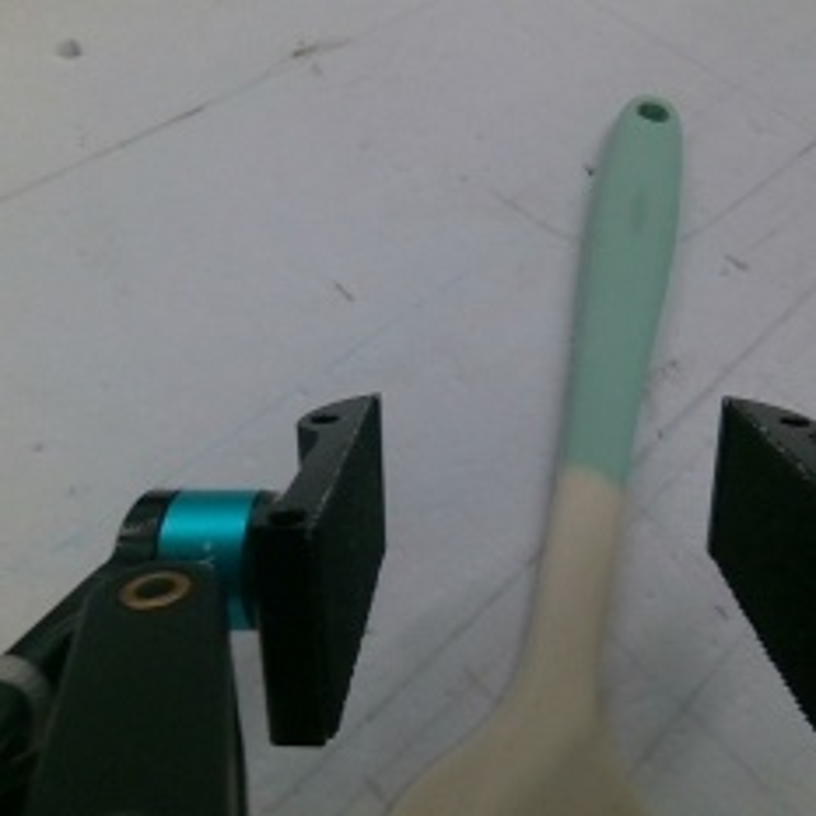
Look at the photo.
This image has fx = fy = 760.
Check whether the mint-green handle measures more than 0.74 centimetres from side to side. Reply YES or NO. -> YES
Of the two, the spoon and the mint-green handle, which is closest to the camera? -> the spoon
